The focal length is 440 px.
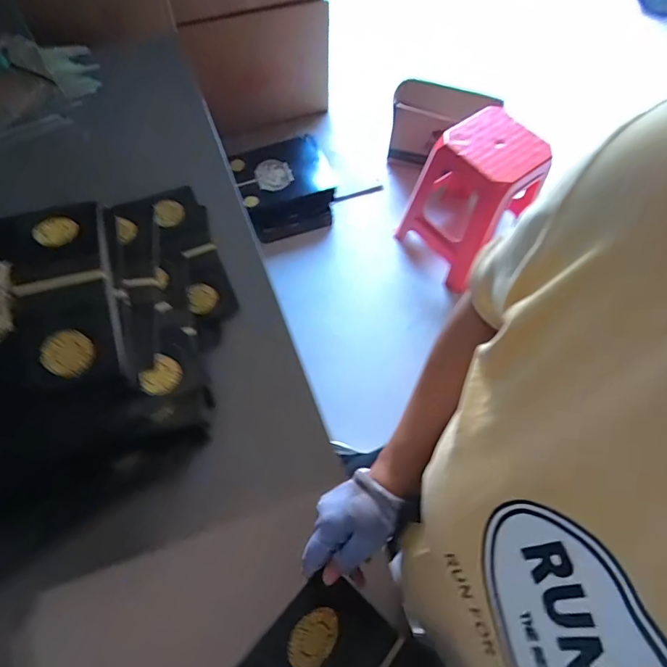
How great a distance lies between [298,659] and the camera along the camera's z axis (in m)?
0.396

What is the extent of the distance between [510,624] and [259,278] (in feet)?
1.930

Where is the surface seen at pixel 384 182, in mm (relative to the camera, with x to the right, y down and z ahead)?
(199, -589, 1697)

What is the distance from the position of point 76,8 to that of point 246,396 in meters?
1.049

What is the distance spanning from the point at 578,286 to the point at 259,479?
52.8 centimetres

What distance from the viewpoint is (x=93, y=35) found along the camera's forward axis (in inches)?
41.80

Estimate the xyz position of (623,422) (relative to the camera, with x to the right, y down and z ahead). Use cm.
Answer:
(11.8, 3.6, 17.7)

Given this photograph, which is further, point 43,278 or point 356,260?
point 356,260

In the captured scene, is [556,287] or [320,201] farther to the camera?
[320,201]

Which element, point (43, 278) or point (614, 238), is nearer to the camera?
point (614, 238)

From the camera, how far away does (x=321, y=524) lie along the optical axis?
40.9 centimetres

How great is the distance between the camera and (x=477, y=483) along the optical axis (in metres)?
0.233

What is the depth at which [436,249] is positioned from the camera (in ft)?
4.803

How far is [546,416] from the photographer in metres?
0.203

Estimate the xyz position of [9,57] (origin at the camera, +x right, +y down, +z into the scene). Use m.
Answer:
(-0.659, -0.561, 0.887)

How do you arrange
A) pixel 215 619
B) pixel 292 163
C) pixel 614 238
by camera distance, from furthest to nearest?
pixel 292 163
pixel 215 619
pixel 614 238

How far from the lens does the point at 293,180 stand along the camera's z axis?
1541 mm

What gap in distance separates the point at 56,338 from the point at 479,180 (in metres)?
1.076

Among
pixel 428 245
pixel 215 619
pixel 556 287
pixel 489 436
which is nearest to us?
pixel 556 287

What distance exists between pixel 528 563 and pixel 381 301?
1.425 meters

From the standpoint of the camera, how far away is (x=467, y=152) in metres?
1.239

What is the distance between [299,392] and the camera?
0.635 meters

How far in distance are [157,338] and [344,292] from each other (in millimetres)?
1106
